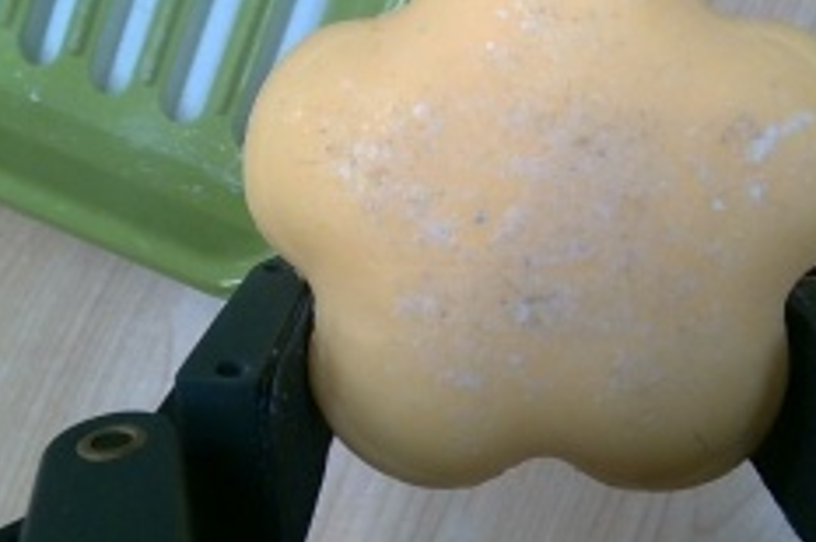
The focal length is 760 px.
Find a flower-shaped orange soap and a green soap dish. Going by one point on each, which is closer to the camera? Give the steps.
Flower-shaped orange soap: pixel (562, 159), depth ≈ 6.4 cm
Green soap dish: pixel (29, 26), depth ≈ 16.3 cm
Depths: 6.4 < 16.3
Answer: flower-shaped orange soap
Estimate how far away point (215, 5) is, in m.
0.160
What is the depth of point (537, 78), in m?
0.063
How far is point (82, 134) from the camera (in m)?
0.160
